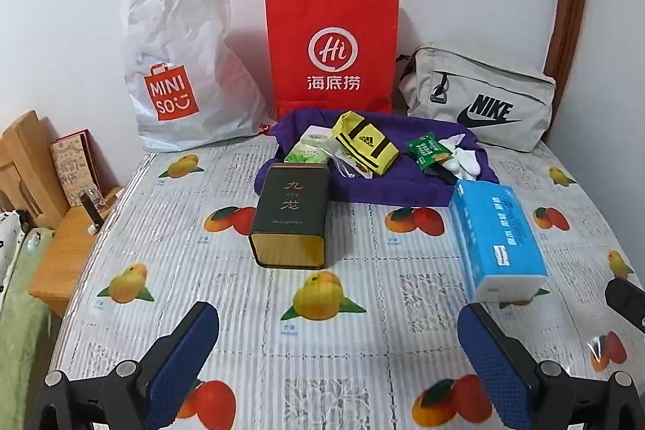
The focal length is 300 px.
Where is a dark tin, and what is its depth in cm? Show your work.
Pixel: (291, 218)
Edges: (255, 212), (326, 215)
Span in the image = √((326 - 255)² + (215 - 212)²) = 71 px
True span ≈ 7.7 cm
Depth = focal length × true span / span in the image = 300 × 7.7 / 71 = 32.5 cm
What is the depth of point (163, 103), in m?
0.410
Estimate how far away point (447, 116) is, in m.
0.536
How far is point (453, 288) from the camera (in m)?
0.328
